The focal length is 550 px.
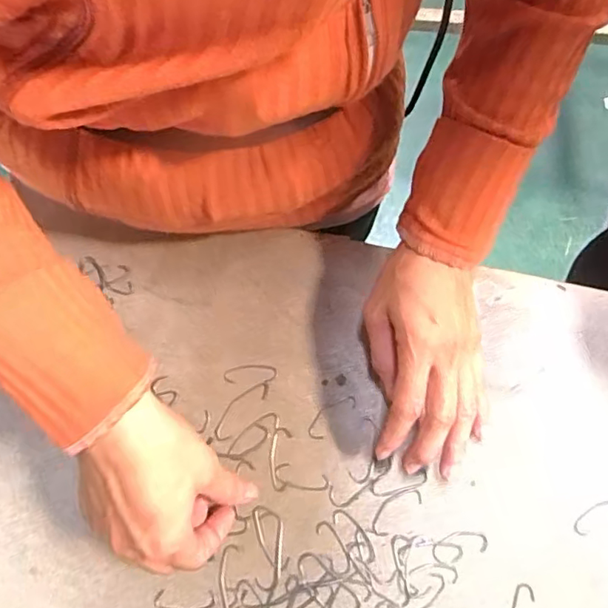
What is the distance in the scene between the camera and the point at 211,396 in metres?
0.388

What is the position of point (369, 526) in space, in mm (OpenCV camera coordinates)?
(43, 145, 360)

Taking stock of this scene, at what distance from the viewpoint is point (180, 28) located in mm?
213

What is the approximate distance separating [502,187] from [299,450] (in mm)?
217

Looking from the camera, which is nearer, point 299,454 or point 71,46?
point 71,46

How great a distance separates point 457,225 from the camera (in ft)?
1.097

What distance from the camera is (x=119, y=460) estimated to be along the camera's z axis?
0.935ft

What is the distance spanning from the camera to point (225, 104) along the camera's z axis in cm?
25.3

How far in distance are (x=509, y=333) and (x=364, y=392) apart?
0.115 metres

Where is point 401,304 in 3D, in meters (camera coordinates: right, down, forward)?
(0.061, 0.000, 0.335)

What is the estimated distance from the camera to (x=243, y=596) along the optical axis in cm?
35.3

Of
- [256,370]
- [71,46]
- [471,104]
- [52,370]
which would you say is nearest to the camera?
[71,46]

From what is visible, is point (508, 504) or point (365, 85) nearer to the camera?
point (365, 85)

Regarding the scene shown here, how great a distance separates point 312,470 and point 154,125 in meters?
0.237

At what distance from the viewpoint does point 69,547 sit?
1.204 ft

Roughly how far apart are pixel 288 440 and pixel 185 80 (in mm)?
244

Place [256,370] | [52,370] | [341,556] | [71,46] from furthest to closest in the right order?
[256,370]
[341,556]
[52,370]
[71,46]

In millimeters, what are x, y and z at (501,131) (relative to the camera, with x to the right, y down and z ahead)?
(115, -101, 308)

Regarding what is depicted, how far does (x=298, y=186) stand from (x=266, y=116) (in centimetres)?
8.5

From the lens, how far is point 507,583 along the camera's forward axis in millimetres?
347

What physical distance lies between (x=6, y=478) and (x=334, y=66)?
1.108ft

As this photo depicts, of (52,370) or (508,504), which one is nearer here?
(52,370)

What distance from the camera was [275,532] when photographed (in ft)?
1.186
